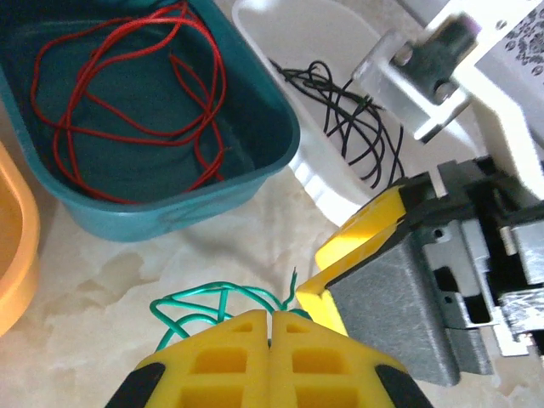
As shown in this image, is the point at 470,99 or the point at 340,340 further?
the point at 470,99

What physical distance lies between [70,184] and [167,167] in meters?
0.067

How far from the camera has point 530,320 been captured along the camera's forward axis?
100 mm

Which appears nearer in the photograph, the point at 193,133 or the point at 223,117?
the point at 193,133

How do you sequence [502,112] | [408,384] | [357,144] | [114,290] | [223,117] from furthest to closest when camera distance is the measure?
[357,144] → [223,117] → [114,290] → [502,112] → [408,384]

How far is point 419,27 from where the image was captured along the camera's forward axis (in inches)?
22.19

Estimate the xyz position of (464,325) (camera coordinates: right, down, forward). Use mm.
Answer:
(69, 41, 115)

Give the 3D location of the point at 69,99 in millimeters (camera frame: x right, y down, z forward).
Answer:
(-152, -83, 256)

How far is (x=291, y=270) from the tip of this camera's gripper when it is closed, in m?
0.157

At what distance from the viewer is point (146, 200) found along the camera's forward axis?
0.774 ft

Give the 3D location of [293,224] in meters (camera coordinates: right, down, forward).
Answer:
(0.022, 0.015, 0.271)

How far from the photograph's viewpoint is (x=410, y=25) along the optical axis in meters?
0.557

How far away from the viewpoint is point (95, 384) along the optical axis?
0.576 feet

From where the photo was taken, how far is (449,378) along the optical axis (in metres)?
0.117

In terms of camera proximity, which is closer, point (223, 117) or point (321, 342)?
point (321, 342)

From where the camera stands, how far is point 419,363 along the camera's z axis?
0.120 m

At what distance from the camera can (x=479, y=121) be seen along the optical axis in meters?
0.125

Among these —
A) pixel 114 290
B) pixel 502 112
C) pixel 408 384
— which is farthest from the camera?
pixel 114 290

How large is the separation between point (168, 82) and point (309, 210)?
6.72 inches

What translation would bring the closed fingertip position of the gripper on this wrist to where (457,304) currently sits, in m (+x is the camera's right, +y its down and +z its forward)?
(0.065, -0.001, 0.020)

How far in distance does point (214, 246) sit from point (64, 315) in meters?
0.099

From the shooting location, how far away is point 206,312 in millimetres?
213

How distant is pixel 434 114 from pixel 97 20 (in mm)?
310

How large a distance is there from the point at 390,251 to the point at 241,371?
2.60 inches

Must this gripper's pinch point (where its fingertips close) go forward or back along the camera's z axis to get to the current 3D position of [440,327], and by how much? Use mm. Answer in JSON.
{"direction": "forward", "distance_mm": 22}

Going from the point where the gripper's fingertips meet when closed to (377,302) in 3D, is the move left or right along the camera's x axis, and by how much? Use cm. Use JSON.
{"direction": "right", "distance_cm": 3.9}

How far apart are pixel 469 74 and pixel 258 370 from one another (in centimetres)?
11.0
